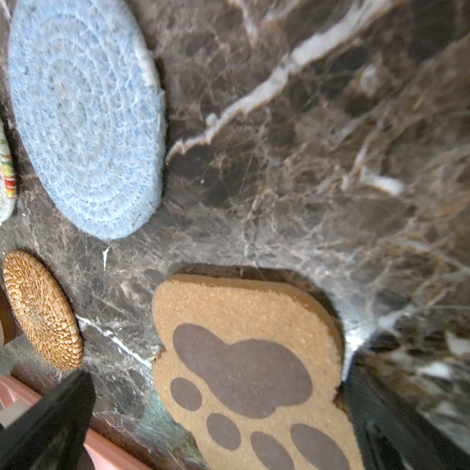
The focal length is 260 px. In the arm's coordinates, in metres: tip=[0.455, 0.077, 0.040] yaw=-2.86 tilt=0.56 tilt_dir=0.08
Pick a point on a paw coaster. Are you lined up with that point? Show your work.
Paw coaster: at (251, 357)
Spot straight below the gripper: (242, 347)
Offset right in the picture ~ 0.004 m
Offset up in the picture ~ -0.003 m
Picture right, in the arm's axes = (cos(yaw), sin(yaw)) = (cos(-2.86), sin(-2.86)) = (-0.961, -0.278)
Picture up, in the arm's axes = (-sin(yaw), cos(yaw)) = (0.278, -0.961)
Move = offset right * picture right + offset up * picture up = 0.004 * (-0.961, -0.278) + (-0.003) * (0.278, -0.961) = (-0.005, 0.002) m
New position = tip + move = (0.455, 0.077) + (-0.005, 0.002) = (0.450, 0.079) m
Length of the move = sqrt((-0.005)**2 + 0.002**2) = 0.005 m
Lined up (within 0.02 m)? 0.005 < 0.02, so yes
